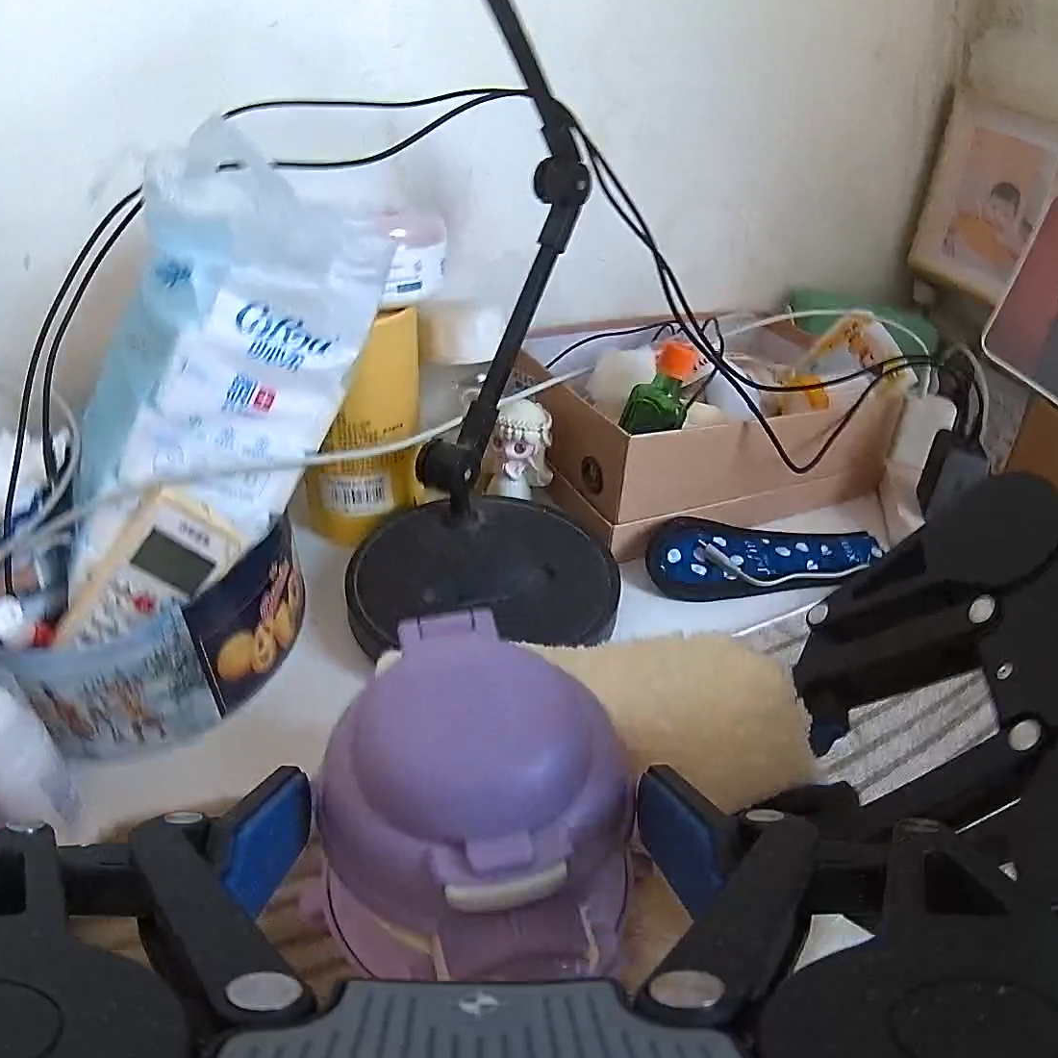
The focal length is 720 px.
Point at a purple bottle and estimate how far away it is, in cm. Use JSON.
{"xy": [473, 792], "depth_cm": 12.5}
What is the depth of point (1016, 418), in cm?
51.6
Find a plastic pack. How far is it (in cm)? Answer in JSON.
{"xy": [239, 340], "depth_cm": 28.7}
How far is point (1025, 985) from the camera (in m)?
0.048
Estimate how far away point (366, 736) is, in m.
0.136
